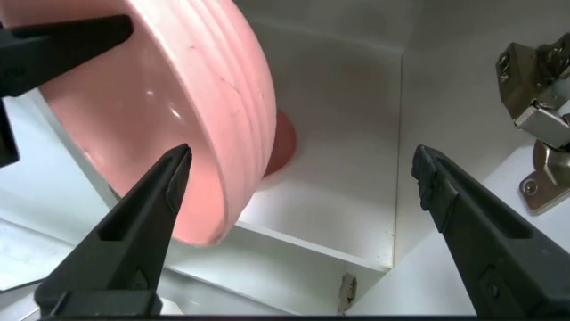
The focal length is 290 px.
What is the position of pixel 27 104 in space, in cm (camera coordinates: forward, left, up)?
(27.5, 24.1, 5.4)

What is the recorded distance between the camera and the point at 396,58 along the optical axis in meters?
0.484

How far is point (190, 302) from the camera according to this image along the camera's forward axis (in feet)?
1.817

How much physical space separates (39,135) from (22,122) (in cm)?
1.9

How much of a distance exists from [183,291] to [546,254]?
60.2cm

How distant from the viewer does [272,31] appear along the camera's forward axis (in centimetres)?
52.2

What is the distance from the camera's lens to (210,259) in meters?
0.528

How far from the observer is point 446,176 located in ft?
0.317

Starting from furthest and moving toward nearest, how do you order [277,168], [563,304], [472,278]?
[277,168]
[472,278]
[563,304]

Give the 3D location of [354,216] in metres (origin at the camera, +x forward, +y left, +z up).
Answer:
(0.346, -0.087, -0.065)

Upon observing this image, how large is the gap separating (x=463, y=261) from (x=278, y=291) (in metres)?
0.465

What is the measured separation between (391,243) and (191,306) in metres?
0.411

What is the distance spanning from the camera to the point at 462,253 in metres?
0.086

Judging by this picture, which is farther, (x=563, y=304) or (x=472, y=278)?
(x=472, y=278)

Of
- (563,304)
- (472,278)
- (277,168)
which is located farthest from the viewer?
(277,168)

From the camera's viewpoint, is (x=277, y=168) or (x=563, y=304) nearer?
(x=563, y=304)

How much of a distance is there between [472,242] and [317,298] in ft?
1.521

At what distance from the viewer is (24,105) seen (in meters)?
0.279

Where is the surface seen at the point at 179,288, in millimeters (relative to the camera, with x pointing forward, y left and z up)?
(567, 199, -248)

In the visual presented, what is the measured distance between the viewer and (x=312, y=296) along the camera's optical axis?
496mm

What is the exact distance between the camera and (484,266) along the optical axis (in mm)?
76

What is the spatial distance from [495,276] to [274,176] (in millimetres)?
308
